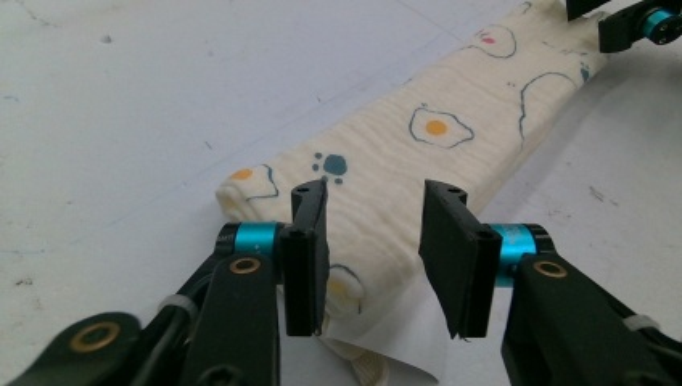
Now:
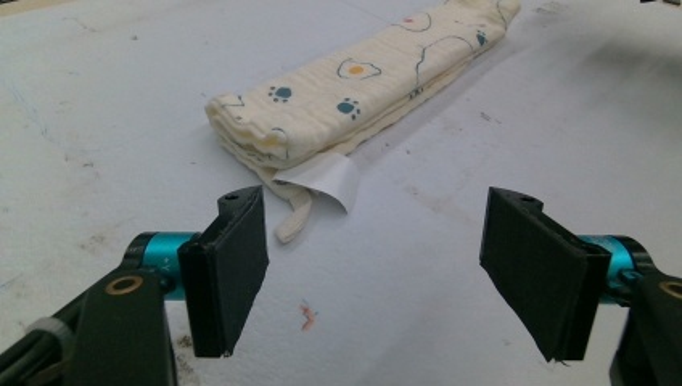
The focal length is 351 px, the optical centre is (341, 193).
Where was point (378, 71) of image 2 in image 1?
[470, 133]
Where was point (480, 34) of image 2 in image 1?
[584, 68]
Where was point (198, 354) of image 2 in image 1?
on the gripper
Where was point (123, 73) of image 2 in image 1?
[88, 101]
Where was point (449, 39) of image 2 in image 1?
[549, 75]
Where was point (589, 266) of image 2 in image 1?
on the gripper
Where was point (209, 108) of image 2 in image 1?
[224, 197]
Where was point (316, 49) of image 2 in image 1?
[362, 70]
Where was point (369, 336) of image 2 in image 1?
out of view
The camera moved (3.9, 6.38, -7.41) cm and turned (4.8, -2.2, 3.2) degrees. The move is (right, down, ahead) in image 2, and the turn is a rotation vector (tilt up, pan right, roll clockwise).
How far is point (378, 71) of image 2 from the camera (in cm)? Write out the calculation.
Same point in image 1: (470, 133)
Lens distortion: small
Corrected for the turn = (470, 133) rotated by (-4.8, 2.2, -3.2) degrees = (481, 155)
Parallax in x = 481 - 378 = 103 px
Pixels from centre = 481 - 341 = 140 px
Depth = (focal length * move right - pixels from centre * move ahead) / parallax = (351 * 3.9 - 140 * (-7.41)) / 103 = (1368.9 - (-1037.4)) / 103 = 2406.3 / 103 = 23.4 cm
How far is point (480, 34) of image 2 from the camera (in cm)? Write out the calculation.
Same point in image 1: (584, 68)
Lens distortion: small
Corrected for the turn = (584, 68) rotated by (-4.8, 2.2, -3.2) degrees = (591, 84)
Parallax in x = 591 - 480 = 111 px
Pixels from centre = 591 - 341 = 250 px
Depth = (focal length * move right - pixels from centre * move ahead) / parallax = (351 * 3.9 - 250 * (-7.41)) / 111 = (1368.9 - (-1852.5)) / 111 = 3221.4 / 111 = 29.0 cm
